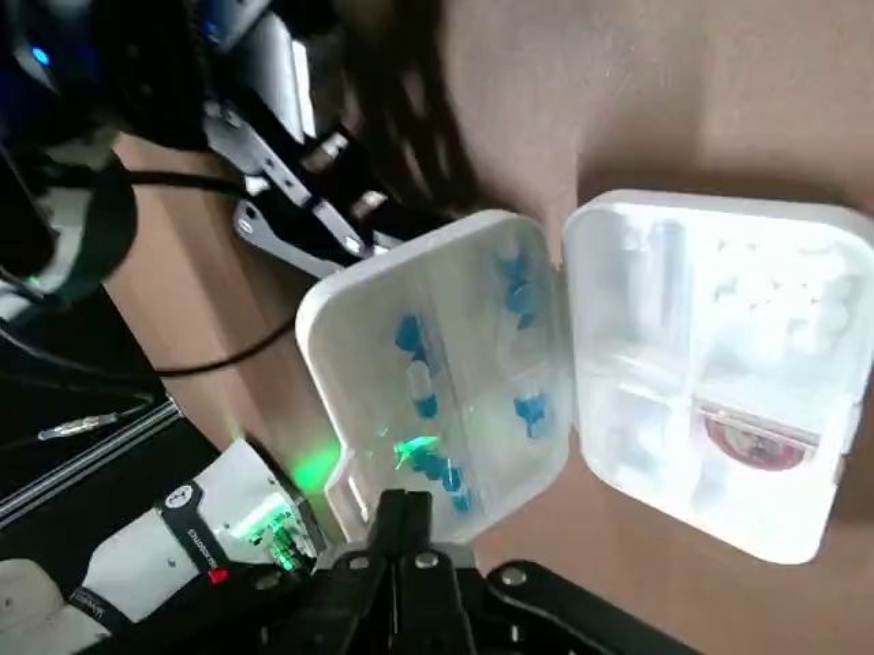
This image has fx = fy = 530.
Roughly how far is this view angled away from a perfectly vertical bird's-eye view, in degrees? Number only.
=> 58
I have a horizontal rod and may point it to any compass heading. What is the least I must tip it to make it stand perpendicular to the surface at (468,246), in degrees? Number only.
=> 19
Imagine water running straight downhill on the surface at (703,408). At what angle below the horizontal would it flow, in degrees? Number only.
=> 3
